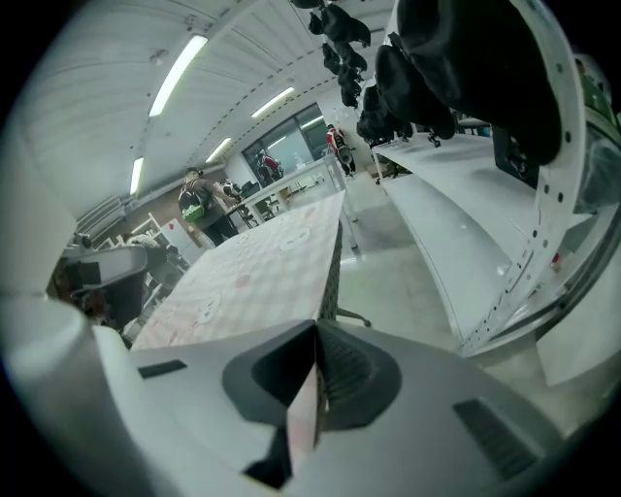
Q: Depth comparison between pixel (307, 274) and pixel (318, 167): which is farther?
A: pixel (318, 167)
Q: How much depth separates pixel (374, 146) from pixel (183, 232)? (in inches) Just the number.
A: 71.5
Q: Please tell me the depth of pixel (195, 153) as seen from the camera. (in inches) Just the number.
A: 115.9
